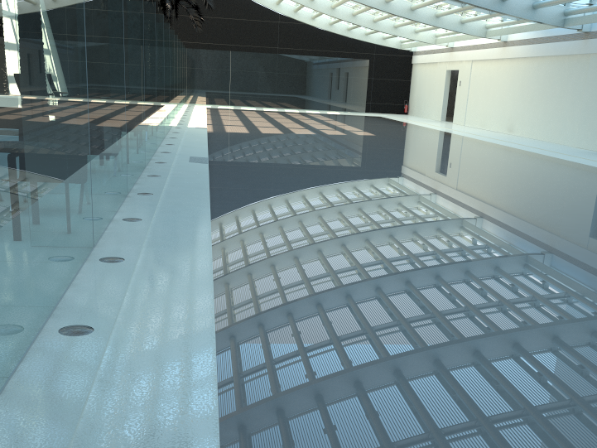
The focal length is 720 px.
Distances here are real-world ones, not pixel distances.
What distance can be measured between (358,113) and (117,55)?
30.9m

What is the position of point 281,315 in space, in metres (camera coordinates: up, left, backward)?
(-0.60, 0.12, -4.74)

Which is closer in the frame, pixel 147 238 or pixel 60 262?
pixel 60 262

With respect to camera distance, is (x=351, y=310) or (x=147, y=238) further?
(x=147, y=238)

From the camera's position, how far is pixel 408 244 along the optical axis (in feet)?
23.5

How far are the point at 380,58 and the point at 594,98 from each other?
19763 millimetres

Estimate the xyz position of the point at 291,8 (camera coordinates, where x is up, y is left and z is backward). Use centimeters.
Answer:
(1070, 37, -3828)

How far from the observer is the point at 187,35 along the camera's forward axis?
38.4m

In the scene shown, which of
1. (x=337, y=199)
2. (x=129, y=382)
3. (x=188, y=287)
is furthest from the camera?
(x=337, y=199)

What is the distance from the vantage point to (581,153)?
64.6 feet

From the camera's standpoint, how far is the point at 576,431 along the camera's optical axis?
128 inches

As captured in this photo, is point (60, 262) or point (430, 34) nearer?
point (60, 262)

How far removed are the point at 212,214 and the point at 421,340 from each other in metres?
4.30

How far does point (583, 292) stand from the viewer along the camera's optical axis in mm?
5715

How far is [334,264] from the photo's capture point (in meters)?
6.20

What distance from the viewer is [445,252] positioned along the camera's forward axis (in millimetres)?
6886

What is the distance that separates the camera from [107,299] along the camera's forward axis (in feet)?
15.5

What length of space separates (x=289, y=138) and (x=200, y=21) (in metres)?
20.7

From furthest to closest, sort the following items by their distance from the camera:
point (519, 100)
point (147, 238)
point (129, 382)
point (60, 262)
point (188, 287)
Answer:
1. point (519, 100)
2. point (147, 238)
3. point (188, 287)
4. point (60, 262)
5. point (129, 382)

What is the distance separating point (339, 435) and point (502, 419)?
826mm

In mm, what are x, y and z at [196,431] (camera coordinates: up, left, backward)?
(-896, 444, -3051)

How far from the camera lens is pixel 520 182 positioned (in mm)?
12830

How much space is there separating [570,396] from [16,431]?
8.81 ft
